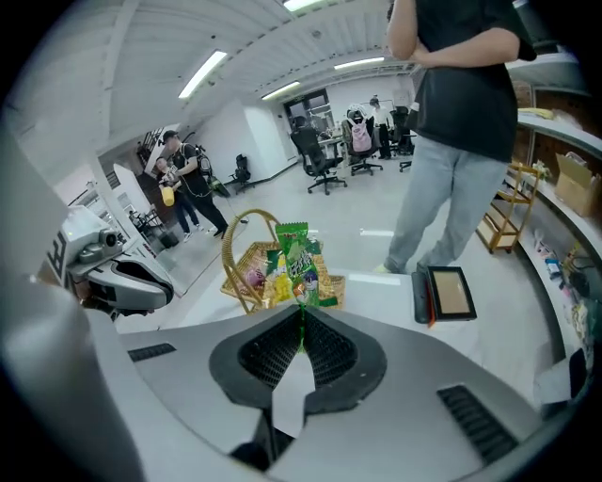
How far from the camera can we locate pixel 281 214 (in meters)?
2.017

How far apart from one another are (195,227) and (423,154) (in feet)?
12.337

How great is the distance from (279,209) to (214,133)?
420.0 centimetres

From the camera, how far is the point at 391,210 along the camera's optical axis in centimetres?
138.2

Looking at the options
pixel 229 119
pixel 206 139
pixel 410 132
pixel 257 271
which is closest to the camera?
pixel 257 271

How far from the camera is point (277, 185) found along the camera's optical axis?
11.275 feet

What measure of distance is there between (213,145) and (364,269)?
5.679 m

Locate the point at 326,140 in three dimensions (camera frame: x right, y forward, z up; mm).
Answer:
(397, 2111, 1597)

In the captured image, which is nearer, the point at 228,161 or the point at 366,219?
the point at 366,219

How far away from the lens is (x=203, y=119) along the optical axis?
3320 millimetres

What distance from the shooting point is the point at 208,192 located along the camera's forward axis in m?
1.666

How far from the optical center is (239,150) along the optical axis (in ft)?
12.743

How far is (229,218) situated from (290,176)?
2142mm

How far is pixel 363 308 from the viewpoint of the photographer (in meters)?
0.356

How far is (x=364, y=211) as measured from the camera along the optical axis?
4.951 ft

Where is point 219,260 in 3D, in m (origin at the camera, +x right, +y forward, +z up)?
(-0.991, 1.537, -0.289)

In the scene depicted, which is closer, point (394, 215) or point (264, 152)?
point (394, 215)
